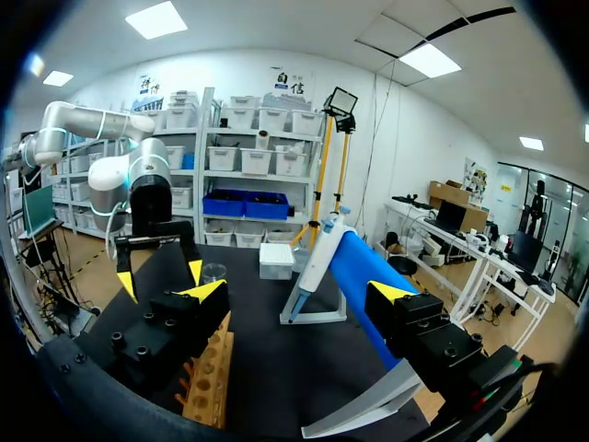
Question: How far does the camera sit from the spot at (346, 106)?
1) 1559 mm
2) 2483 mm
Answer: 1)

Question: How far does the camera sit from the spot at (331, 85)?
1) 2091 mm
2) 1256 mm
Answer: 1)

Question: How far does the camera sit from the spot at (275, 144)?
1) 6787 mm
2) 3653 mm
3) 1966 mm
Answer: 3)

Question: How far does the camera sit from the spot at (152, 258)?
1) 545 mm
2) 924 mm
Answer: 1)

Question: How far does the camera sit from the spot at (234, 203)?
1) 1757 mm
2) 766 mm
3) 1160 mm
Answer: 1)

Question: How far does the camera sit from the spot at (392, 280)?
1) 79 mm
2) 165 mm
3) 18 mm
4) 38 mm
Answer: 2)

